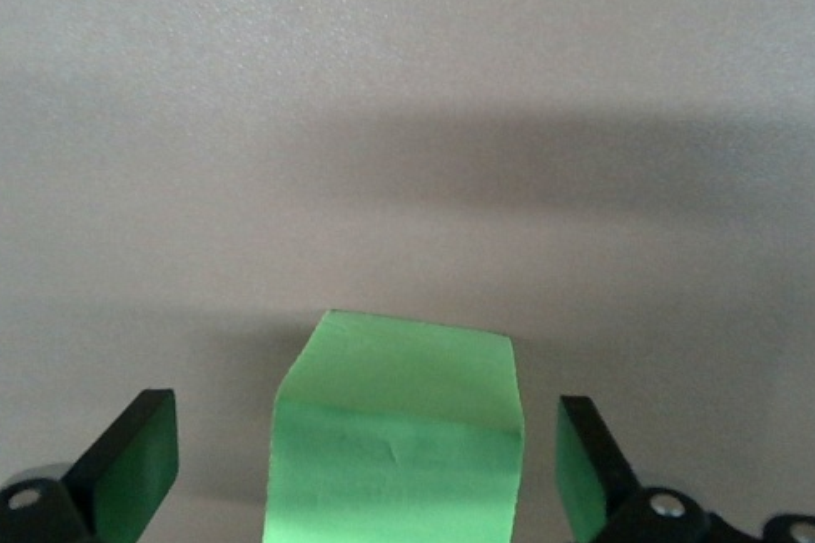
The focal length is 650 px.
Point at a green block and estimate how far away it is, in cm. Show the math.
Position in the image: (396, 416)
Edge pixels: (273, 441), (519, 462)
Apparent span = sqrt((519 - 273)**2 + (462 - 441)**2) = 247 px
Physical span ~ 5.9 cm
Depth = focal length * physical span / apparent span = 650 * 5.9 / 247 = 15.5 cm
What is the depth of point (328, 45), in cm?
20.0
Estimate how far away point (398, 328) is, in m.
0.204
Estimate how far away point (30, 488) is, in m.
0.105
